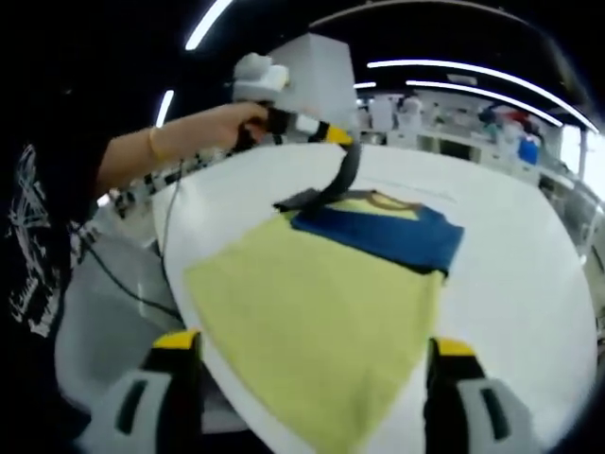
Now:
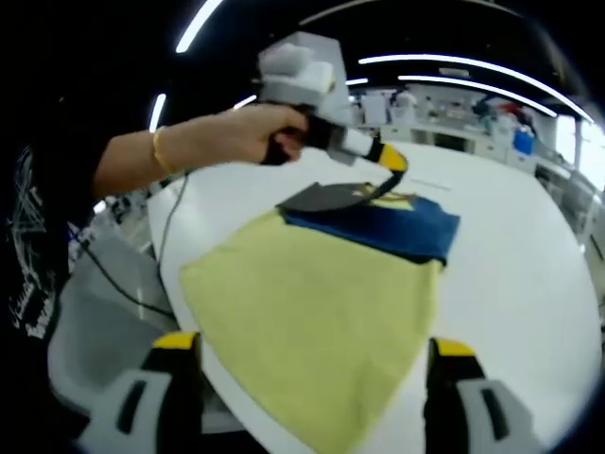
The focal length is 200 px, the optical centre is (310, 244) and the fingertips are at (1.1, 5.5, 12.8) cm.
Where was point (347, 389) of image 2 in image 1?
[349, 393]
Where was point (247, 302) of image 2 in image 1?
[252, 305]
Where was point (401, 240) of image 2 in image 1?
[404, 250]
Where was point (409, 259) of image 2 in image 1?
[412, 269]
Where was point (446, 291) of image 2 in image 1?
[448, 302]
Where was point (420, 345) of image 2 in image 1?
[420, 353]
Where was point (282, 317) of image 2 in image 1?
[286, 321]
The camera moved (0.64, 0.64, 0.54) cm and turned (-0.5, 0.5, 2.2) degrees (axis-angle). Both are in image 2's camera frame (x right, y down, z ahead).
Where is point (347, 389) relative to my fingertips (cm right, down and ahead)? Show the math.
In image 1: (349, 393)
Lens distortion: too large to triangulate
Depth by eye ≈ 13.3 cm
Right of the camera ≈ 3.1 cm
Down from the camera ≈ 12.2 cm
Offset = (right, down, depth) - fingertips = (3.1, 12.2, 13.3) - (1.1, 5.5, 12.8) = (2.0, 6.7, 0.5) cm
Is that point where the fingertips would close? no
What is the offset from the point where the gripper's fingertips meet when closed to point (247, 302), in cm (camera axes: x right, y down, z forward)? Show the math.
In image 1: (252, 305)
Lens distortion: small
Without the rotation = (252, 305) rotated by (0.5, -0.5, -2.2) degrees = (253, 305)
Parallax in x = 253 - 247 = 6 px, too small to triangulate
Depth by eye ≈ 23.4 cm
Right of the camera ≈ -7.9 cm
Down from the camera ≈ 7.2 cm
Offset = (right, down, depth) - fingertips = (-7.9, 7.2, 23.4) - (1.1, 5.5, 12.8) = (-9.0, 1.7, 10.6) cm
Is that point where the fingertips would close? no
